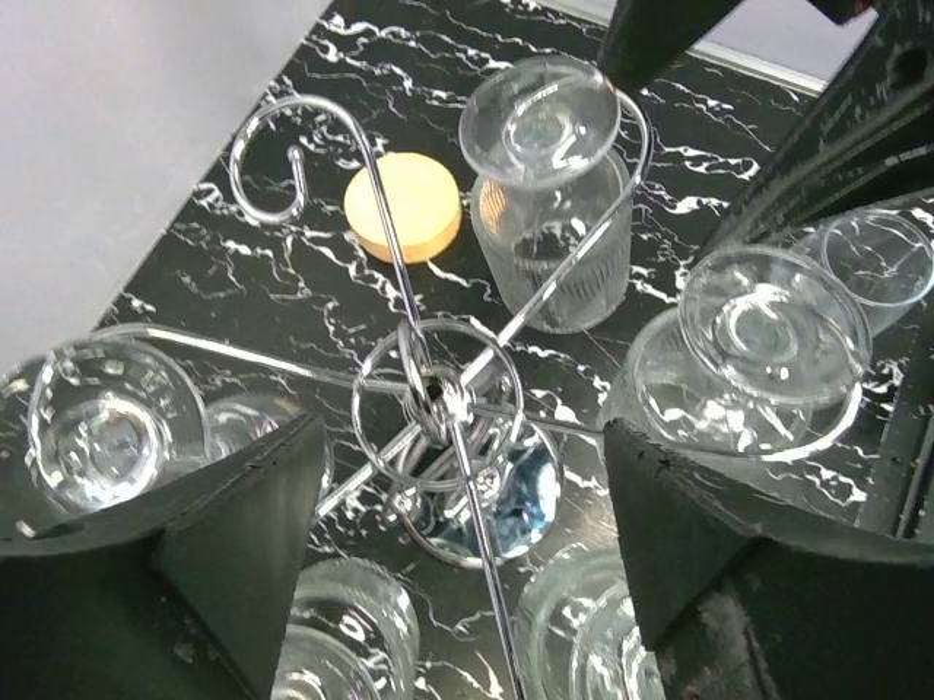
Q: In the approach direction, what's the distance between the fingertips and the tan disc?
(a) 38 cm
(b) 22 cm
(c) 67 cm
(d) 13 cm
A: (a)
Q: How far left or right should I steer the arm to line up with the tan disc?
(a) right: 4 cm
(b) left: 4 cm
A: (b)
